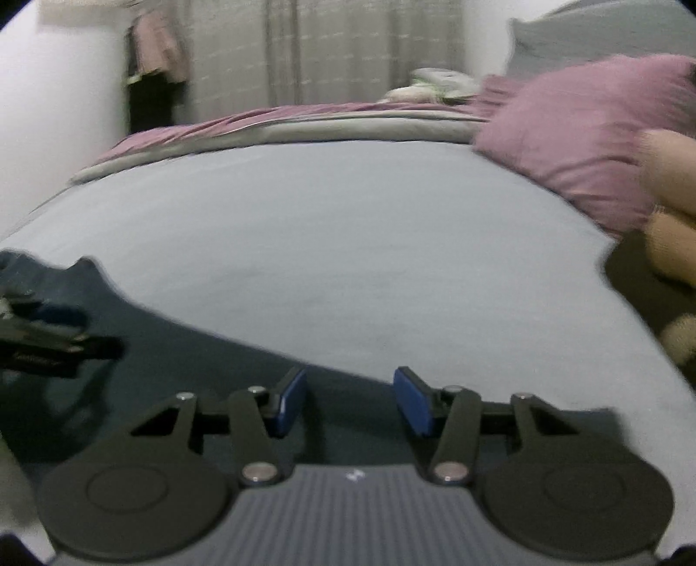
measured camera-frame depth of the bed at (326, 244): 34.5 centimetres.
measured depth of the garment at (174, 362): 17.6 centimetres.
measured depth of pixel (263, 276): 29.8 centimetres.
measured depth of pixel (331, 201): 45.4 centimetres.
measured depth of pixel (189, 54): 170.1 centimetres.
